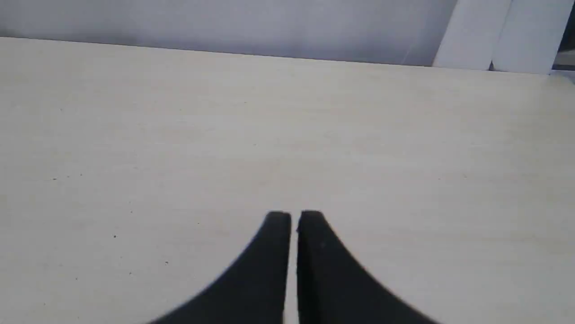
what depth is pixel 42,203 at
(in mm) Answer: 357 mm.
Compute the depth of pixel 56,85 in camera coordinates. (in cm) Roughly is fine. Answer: 53 cm.
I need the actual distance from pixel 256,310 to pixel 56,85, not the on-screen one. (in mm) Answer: 567 mm.
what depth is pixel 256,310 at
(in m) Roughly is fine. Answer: 0.07 m.
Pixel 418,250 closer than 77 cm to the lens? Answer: Yes.
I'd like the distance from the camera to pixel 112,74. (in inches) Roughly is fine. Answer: 23 in.
